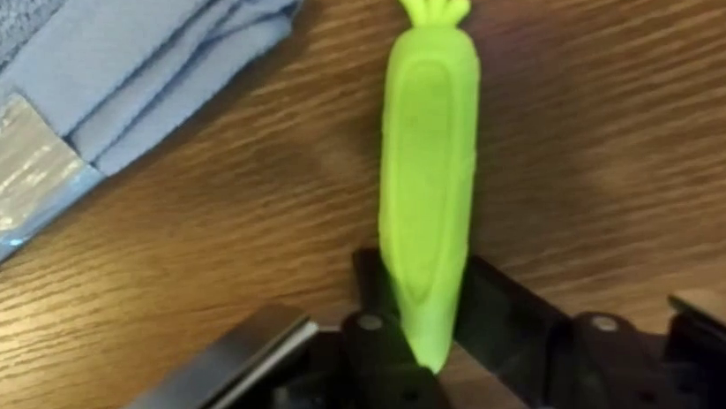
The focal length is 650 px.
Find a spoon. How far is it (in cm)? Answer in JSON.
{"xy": [429, 160], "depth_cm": 14.1}
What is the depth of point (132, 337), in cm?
18.4
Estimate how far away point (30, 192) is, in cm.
15.7
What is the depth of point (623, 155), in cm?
14.7
